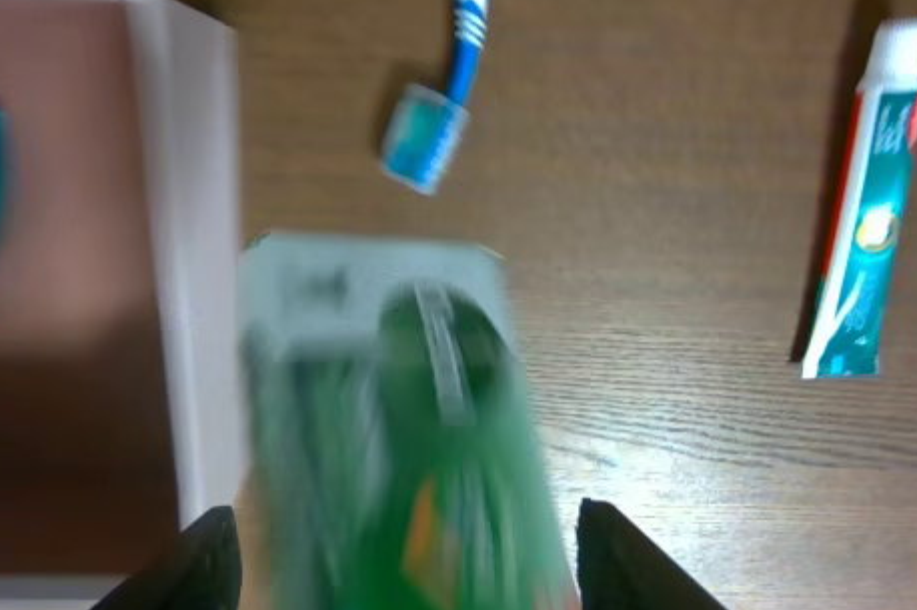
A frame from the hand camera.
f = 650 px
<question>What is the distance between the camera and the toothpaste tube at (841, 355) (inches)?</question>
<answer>11.1 inches</answer>
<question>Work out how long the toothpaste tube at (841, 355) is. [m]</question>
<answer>0.145 metres</answer>
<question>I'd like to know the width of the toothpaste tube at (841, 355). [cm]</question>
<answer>2.4 centimetres</answer>
